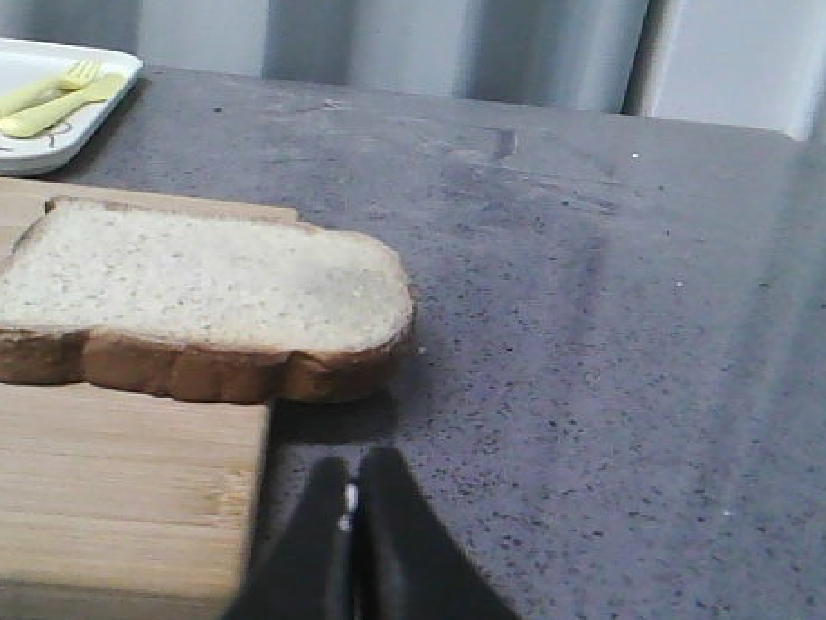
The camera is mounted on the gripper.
Q1. Tell me how much farther the gripper must advance to line up with the bread seen at (120,297).
[a] 93mm [b] 161mm
A1. b

Q2. From the wrist camera view, is the bread seen at (120,297) on the gripper's left side?
[a] Yes [b] No
A2. a

